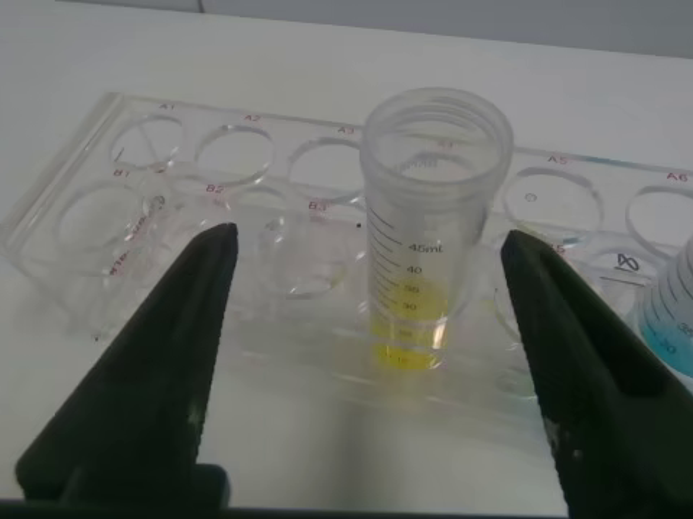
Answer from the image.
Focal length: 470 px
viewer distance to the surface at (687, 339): 0.12 m
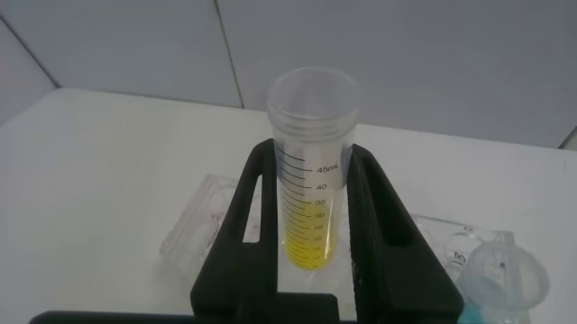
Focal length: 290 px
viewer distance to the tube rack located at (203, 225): 0.32 m
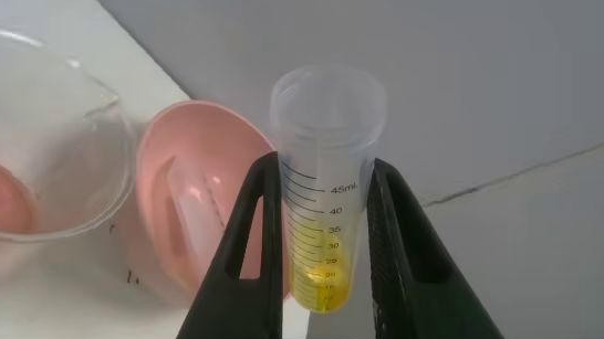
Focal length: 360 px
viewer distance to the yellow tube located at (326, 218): 0.12 m
